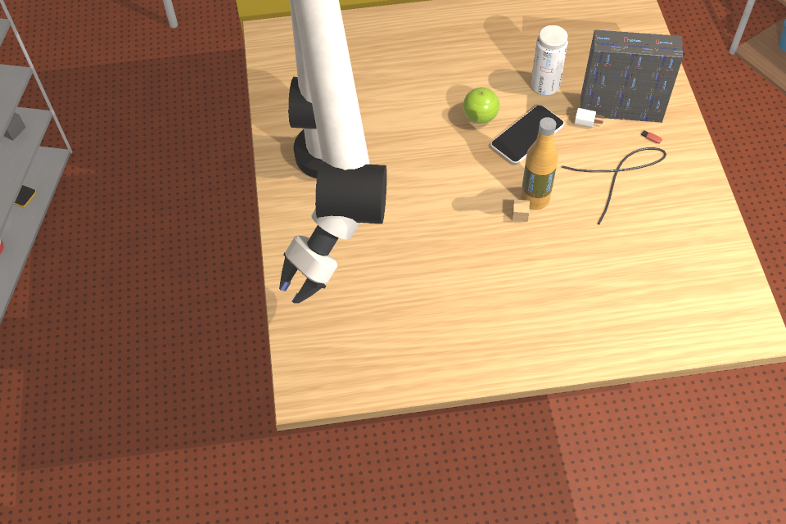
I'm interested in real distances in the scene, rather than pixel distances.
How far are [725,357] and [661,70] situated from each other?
0.585m

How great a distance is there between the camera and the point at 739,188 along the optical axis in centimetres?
309.4

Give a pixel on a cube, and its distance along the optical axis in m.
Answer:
(521, 210), 1.994 m

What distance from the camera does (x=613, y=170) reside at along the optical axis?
6.810ft

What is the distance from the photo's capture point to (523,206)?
6.560ft

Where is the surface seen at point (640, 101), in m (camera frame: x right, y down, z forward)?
(0.514, -0.334, 2.097)

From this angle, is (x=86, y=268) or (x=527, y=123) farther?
(x=86, y=268)

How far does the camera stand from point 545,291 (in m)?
1.930

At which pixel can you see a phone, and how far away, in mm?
[523, 134], 2125 mm

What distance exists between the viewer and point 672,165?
82.09 inches

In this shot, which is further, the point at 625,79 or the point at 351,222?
the point at 625,79

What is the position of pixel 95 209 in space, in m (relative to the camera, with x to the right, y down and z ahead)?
(-0.911, -0.162, 3.096)

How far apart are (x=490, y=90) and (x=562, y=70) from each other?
0.166 meters

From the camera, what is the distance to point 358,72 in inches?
88.11

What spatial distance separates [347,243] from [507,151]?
1.295ft

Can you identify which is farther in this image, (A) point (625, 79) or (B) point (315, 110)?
(A) point (625, 79)

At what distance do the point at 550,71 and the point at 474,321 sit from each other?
586 millimetres

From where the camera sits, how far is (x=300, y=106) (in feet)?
6.345

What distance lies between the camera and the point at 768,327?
6.173 feet
